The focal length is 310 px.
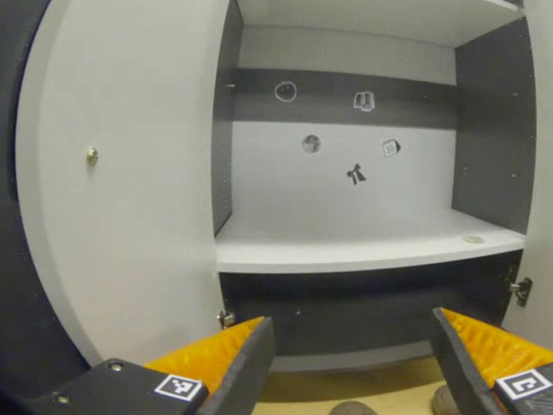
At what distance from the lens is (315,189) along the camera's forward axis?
558 millimetres

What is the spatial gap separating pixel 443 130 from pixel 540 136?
0.23 m

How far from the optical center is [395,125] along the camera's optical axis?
519mm

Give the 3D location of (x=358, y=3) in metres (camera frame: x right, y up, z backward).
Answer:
(0.109, 0.350, -0.353)

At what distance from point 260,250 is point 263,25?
455 millimetres

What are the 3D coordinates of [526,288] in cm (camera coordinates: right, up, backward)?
(36.1, -16.0, -33.2)

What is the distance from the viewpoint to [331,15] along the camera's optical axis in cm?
41.3

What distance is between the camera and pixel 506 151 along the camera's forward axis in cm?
37.0

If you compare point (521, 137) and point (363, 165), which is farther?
point (363, 165)

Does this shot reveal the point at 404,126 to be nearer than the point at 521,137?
No

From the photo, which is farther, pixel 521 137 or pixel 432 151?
pixel 432 151

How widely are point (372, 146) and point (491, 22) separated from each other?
341 mm

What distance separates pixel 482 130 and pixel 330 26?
35.5 centimetres

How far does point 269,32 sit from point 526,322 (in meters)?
0.74

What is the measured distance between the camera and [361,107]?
20.31 inches

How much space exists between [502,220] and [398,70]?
370 mm

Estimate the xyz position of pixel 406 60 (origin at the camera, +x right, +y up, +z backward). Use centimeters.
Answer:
(24.1, 31.8, -48.2)

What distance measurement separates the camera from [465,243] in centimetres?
35.1

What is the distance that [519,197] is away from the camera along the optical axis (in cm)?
35.1

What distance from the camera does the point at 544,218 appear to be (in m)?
0.30

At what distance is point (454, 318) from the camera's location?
13.0cm
